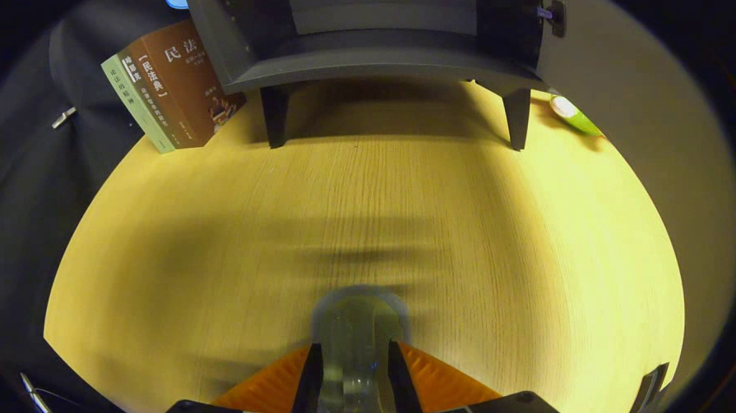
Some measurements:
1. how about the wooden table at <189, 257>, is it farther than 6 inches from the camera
yes
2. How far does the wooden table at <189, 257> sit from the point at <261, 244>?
3.3 inches
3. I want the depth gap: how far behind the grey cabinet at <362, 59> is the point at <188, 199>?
2.2 inches
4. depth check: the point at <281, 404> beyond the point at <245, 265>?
no
